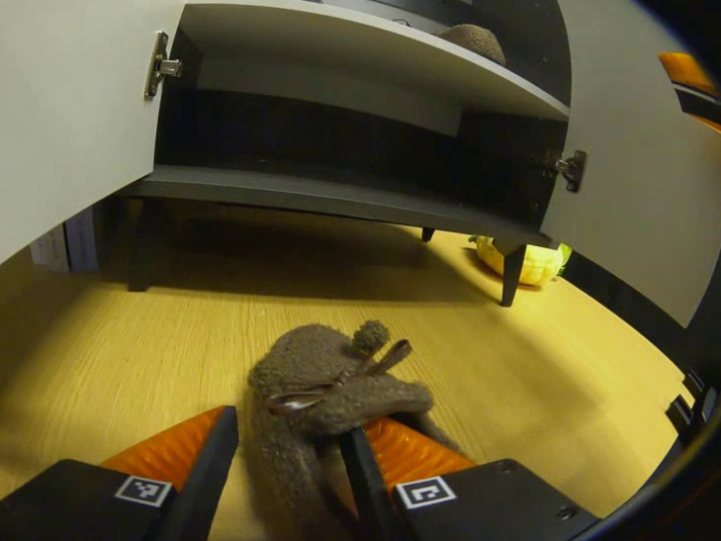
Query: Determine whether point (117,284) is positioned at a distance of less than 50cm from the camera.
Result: Yes.
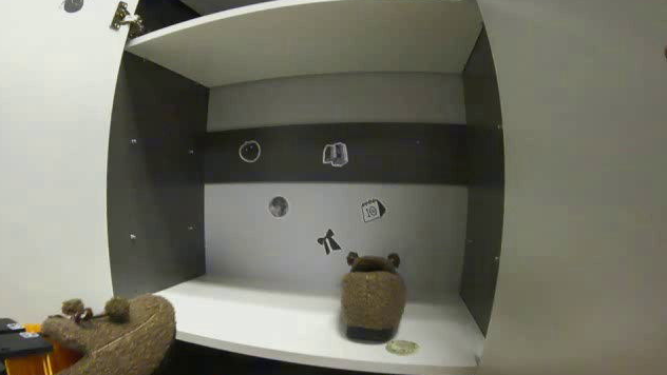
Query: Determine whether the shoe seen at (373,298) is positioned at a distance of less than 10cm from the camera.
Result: No.
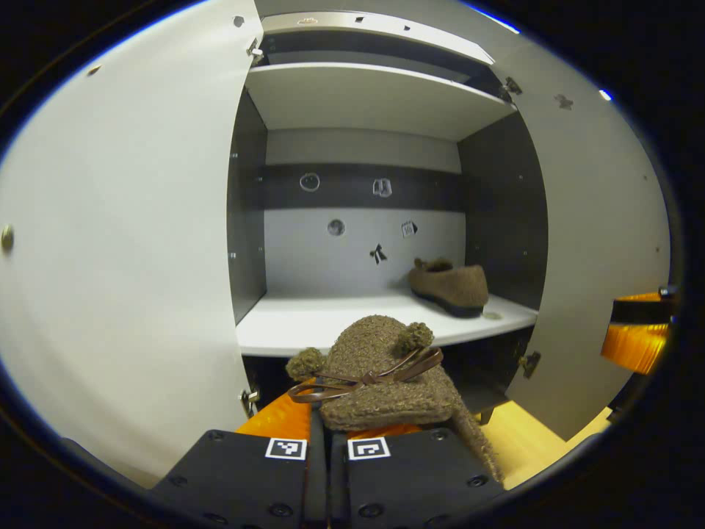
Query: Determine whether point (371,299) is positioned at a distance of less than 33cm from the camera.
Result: No.
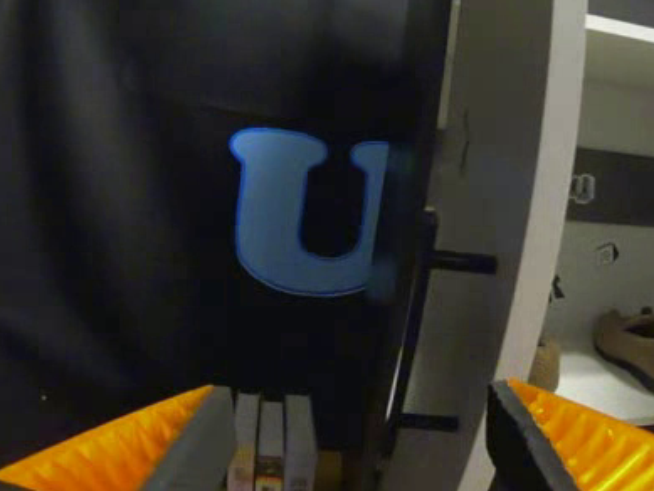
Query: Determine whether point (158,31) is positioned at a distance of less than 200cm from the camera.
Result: Yes.
